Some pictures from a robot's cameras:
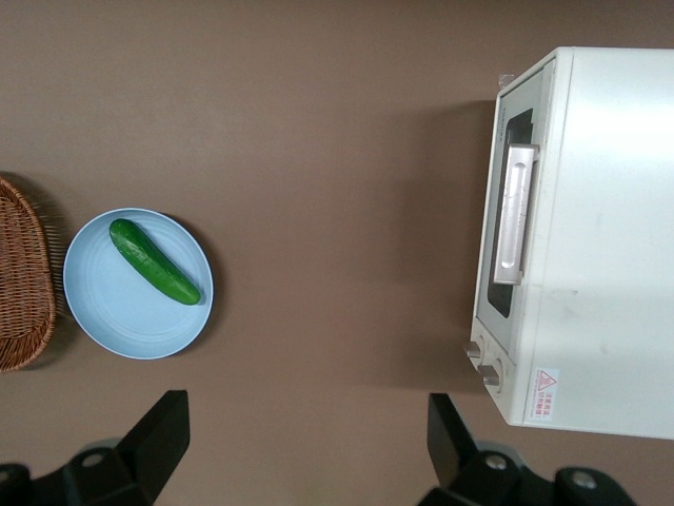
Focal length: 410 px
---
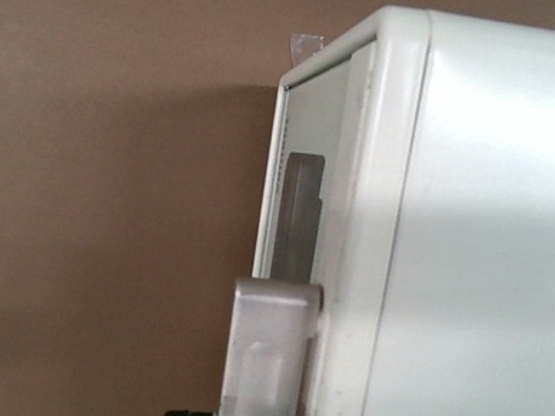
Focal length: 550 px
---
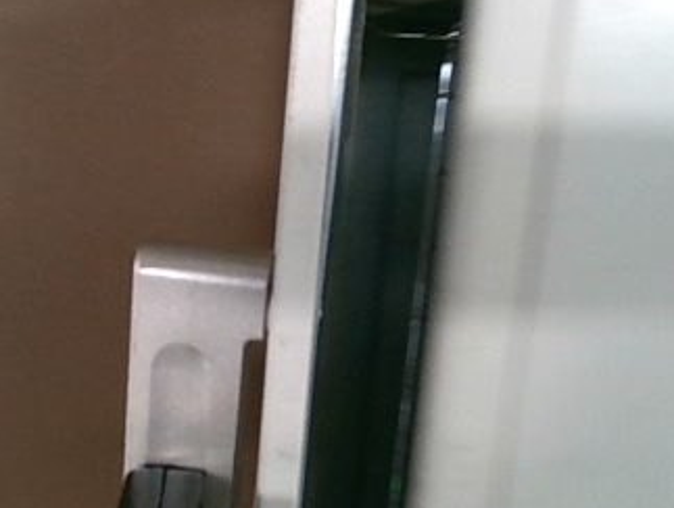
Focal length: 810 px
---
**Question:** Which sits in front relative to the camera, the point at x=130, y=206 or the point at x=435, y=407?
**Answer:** the point at x=435, y=407

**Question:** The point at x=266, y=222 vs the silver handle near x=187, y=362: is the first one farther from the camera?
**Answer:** yep

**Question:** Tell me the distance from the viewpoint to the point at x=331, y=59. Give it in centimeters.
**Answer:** about 12.5 cm

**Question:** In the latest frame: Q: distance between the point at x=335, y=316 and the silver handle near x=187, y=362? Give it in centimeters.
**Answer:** about 8.3 cm

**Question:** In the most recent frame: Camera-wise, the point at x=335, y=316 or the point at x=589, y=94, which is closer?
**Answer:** the point at x=589, y=94

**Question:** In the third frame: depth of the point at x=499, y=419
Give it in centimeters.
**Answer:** about 13.9 cm

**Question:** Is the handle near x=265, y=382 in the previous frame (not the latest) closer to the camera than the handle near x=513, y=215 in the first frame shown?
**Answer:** yep

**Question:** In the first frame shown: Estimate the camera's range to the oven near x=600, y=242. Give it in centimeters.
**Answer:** about 36.6 cm

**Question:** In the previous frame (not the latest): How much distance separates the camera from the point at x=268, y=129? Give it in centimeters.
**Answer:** about 35.1 cm

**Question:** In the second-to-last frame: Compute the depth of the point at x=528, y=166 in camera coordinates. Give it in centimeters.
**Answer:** about 15.9 cm

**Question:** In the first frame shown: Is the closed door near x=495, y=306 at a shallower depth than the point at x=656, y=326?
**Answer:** nope

